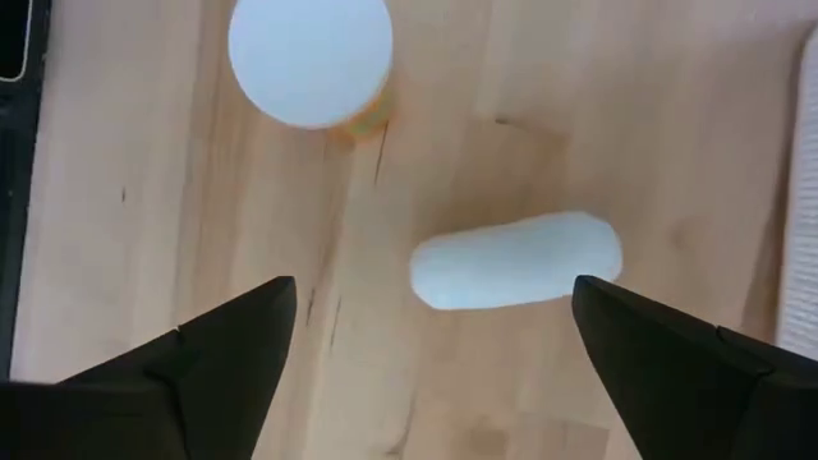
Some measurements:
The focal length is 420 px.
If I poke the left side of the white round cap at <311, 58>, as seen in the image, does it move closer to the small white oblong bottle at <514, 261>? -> yes
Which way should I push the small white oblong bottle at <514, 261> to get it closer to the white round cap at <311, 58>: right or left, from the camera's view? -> left
